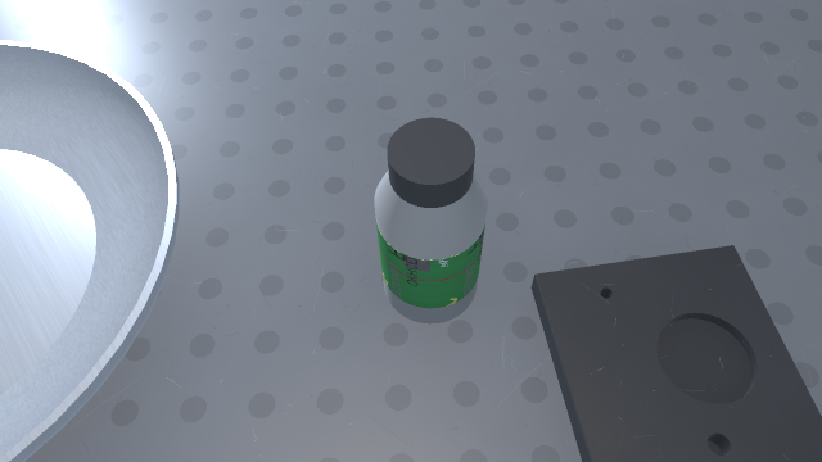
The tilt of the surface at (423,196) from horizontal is 90°.
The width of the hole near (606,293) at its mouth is 5mm.
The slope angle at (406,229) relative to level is 65°.
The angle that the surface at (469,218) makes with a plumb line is 25°.
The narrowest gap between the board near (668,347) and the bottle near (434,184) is 24mm.
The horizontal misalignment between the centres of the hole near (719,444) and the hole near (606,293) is 71mm.
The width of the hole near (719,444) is 8mm.
